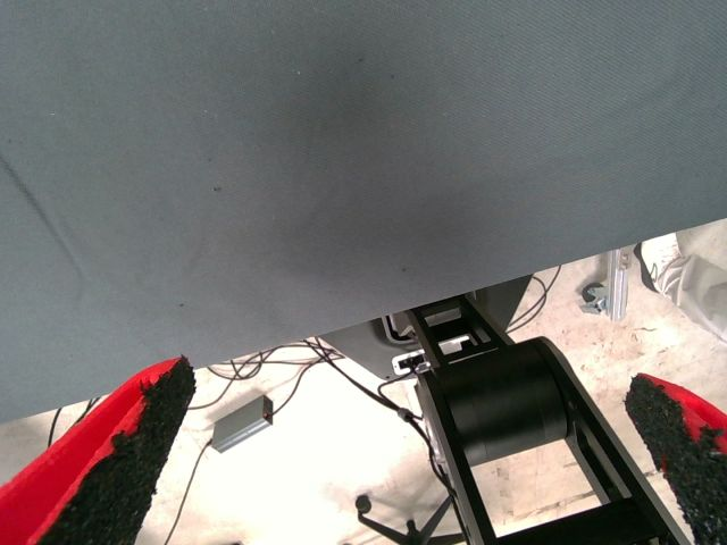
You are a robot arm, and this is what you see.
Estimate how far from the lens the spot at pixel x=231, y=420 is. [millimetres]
1432 millimetres from the camera.
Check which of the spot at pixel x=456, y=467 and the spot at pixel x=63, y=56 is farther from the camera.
It's the spot at pixel x=456, y=467.
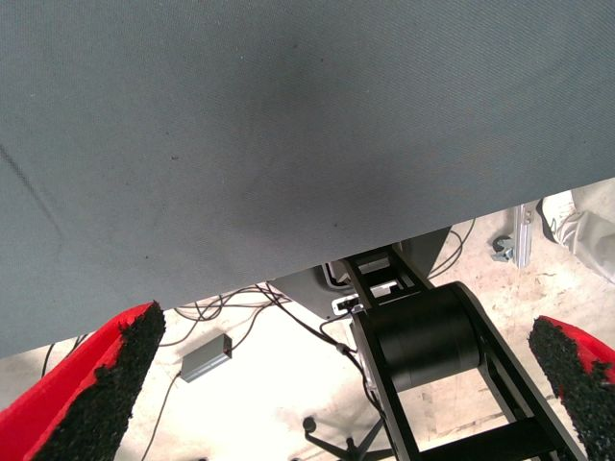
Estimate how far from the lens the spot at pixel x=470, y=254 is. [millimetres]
1397 millimetres from the camera.
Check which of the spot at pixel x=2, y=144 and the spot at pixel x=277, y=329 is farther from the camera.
It's the spot at pixel x=277, y=329.
